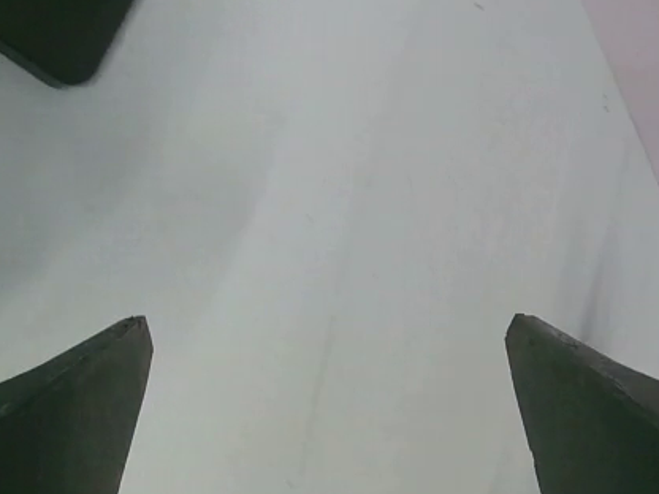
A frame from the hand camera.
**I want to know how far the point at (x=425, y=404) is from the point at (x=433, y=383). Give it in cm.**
1.2

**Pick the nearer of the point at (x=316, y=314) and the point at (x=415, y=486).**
point at (x=316, y=314)

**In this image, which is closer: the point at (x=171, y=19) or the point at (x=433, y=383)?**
point at (x=171, y=19)

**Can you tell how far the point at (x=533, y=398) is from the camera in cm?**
12.8

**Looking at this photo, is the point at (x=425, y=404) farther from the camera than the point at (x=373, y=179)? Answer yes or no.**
yes

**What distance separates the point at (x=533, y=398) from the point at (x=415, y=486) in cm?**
21.9

